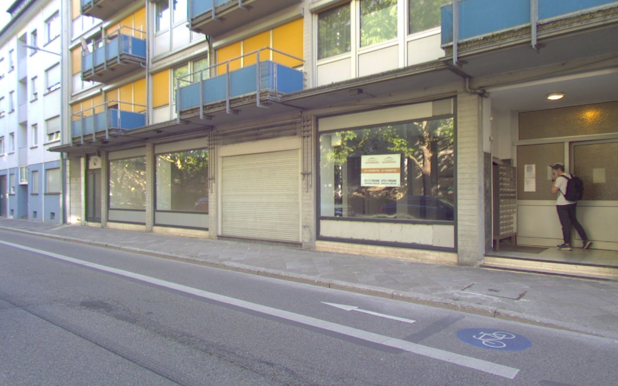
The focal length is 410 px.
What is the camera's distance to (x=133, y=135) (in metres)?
14.7

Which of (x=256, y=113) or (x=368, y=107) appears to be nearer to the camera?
(x=368, y=107)

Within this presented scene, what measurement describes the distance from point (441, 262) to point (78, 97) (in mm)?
19510

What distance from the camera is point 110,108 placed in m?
18.0

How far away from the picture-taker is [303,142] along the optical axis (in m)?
10.5

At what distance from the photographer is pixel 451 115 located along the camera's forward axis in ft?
27.1

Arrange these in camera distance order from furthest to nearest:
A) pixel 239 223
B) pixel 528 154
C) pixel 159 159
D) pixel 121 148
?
1. pixel 121 148
2. pixel 159 159
3. pixel 239 223
4. pixel 528 154

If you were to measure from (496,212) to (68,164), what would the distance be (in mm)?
20279

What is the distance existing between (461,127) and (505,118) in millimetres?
1051

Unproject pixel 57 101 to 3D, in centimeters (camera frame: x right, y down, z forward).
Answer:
(-1364, -482, 2172)

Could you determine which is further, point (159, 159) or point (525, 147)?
point (159, 159)

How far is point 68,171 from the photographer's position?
67.5ft

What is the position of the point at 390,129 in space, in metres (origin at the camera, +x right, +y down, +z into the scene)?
(1.94, -1.46, 9.84)

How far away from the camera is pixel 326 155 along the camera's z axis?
1066 cm

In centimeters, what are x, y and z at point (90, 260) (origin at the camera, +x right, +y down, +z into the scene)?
(-555, 166, 1025)

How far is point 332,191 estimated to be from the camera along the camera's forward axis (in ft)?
35.6

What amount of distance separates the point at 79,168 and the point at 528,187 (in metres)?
20.5

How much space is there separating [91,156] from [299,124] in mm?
13203

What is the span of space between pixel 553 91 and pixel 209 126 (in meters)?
9.27

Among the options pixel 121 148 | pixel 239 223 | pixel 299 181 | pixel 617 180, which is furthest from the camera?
pixel 121 148

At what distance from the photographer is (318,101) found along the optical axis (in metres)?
9.73

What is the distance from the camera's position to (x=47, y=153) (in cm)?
2264

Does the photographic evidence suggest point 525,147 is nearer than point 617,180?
No
